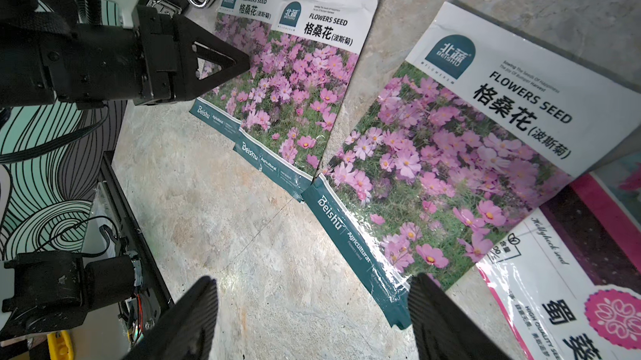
how far to the magenta hollyhock packet seen at 588,292 from the fingertips
Answer:
About 13.7 cm
